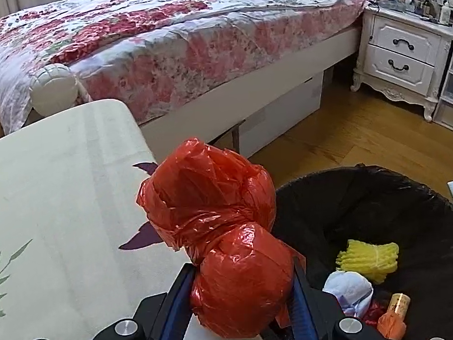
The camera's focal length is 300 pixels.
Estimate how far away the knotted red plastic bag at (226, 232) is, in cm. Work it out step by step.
True size ~ 6.8 cm
Edges: (180, 145), (273, 321)
Apparent size = sqrt((273 - 180)**2 + (321 - 145)**2) = 199 px
Depth = focal length * true size / apparent size = 300 * 6.8 / 199 = 10.3 cm
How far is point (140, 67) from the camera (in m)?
0.578
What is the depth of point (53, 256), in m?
0.162
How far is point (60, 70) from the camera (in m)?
0.413
